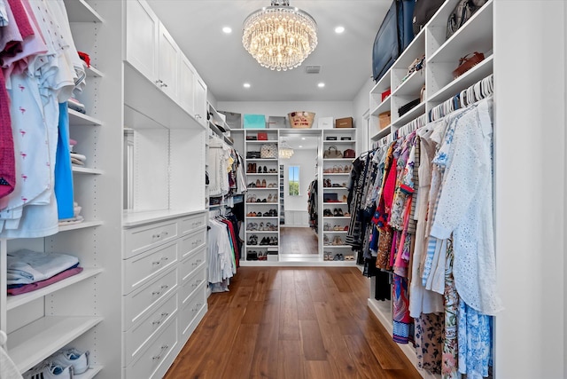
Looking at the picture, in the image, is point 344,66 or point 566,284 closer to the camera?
point 566,284

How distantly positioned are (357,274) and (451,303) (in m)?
2.85

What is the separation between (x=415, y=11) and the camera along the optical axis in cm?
185

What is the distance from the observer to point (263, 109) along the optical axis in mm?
4781

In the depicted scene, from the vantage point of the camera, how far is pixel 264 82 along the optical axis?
12.8 ft

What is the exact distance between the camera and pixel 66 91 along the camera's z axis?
3.16 feet

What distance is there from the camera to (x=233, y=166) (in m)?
3.71

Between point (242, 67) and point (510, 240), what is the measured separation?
11.2ft

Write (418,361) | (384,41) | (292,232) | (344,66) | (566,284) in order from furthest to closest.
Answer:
(292,232)
(344,66)
(384,41)
(418,361)
(566,284)

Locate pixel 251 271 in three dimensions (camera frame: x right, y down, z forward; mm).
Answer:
(-520, 1310, 4086)

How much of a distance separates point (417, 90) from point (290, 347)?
2364 millimetres

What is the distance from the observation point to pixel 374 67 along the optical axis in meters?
2.68

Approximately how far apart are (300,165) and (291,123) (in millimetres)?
1272

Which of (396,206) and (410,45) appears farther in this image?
(410,45)

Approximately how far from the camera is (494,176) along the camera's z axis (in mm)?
1147

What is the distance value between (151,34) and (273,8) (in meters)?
0.93

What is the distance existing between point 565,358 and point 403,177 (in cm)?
104

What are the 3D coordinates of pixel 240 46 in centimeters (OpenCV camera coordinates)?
(-51, -169, 302)

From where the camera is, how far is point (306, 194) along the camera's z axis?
217 inches

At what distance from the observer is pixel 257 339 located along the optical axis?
6.95 feet

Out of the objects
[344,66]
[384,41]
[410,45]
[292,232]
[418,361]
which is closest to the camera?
[418,361]

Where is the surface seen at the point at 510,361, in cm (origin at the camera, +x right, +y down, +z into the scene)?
(100, 76, 112)

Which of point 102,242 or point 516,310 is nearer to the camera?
point 516,310
